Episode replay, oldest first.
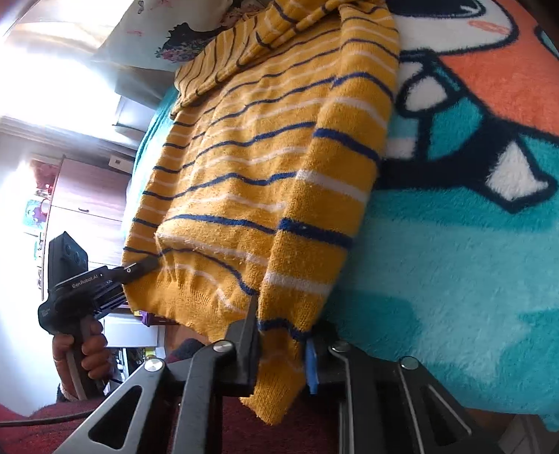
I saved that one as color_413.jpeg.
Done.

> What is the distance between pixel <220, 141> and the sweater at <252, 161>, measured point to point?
57 millimetres
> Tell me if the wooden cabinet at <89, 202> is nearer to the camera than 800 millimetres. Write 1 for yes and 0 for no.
0
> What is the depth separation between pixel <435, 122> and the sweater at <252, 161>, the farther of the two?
79 millimetres
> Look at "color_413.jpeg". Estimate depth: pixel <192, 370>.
60 millimetres
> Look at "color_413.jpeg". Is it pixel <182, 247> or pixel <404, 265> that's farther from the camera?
pixel <182, 247>
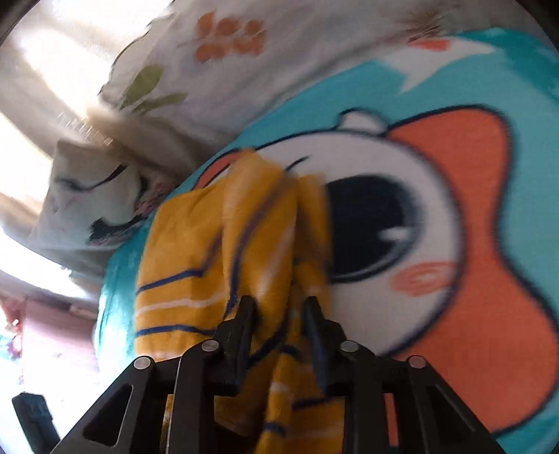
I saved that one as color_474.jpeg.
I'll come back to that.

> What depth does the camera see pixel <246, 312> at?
94 millimetres
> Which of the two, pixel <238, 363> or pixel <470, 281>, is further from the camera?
pixel <470, 281>
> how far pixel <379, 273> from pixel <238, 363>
110 millimetres
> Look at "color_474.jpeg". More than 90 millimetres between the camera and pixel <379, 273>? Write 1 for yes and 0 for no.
1
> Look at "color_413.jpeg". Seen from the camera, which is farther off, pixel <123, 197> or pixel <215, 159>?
pixel <123, 197>
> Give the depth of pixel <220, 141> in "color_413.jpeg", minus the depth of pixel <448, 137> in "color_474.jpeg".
68 millimetres
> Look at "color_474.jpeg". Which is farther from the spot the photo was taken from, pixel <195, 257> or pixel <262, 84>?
pixel <262, 84>
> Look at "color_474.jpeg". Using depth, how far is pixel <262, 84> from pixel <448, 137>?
210 millimetres
